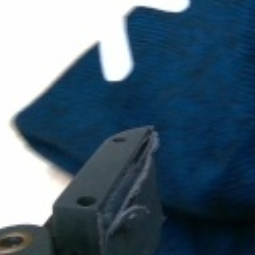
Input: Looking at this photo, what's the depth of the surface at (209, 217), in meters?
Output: approx. 0.160 meters
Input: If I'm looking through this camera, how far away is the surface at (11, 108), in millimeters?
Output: approx. 223 millimeters
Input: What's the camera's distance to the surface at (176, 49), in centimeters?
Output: approx. 18.8 centimeters
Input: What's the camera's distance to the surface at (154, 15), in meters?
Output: approx. 0.199 meters
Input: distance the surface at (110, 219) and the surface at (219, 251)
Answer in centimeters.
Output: approx. 9.1 centimeters
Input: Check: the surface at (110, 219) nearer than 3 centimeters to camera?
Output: no
